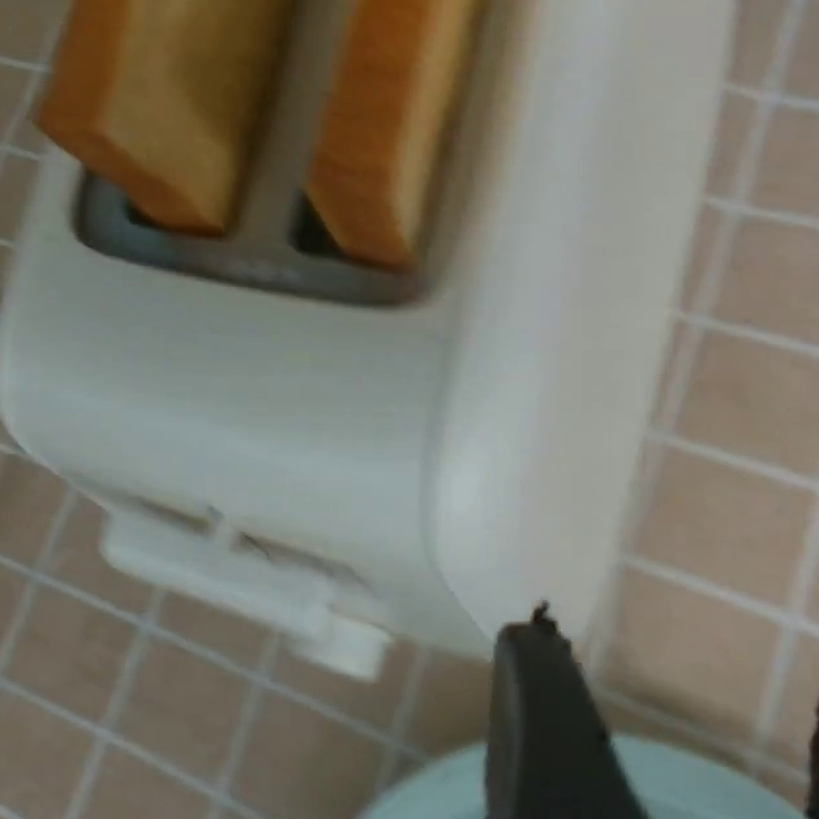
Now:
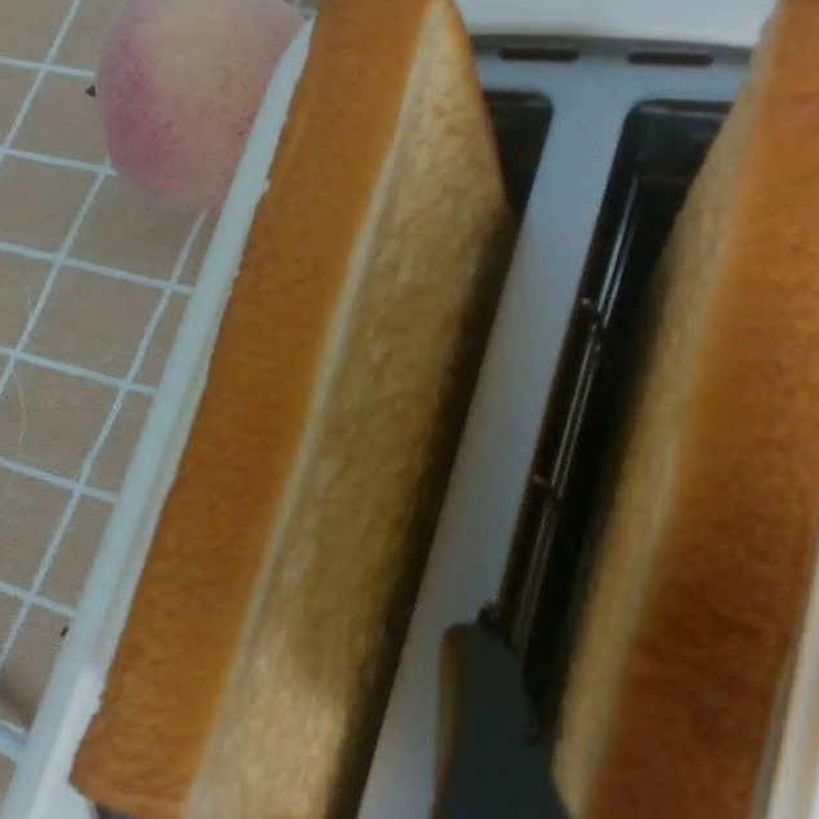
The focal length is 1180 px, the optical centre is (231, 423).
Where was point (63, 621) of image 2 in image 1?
hidden
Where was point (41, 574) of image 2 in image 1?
hidden
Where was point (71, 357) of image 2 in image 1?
hidden
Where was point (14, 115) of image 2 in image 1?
out of view
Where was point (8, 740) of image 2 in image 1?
hidden
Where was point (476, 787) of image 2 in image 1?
on the gripper
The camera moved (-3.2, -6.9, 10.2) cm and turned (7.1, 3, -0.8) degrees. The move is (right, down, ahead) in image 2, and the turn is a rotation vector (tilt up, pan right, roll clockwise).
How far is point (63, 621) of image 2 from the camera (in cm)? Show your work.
Match in image 1: hidden, so can't triangulate
Estimated depth ~ 38.7 cm
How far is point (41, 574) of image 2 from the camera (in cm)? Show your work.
Match in image 1: hidden, so can't triangulate
Estimated depth ~ 39.7 cm
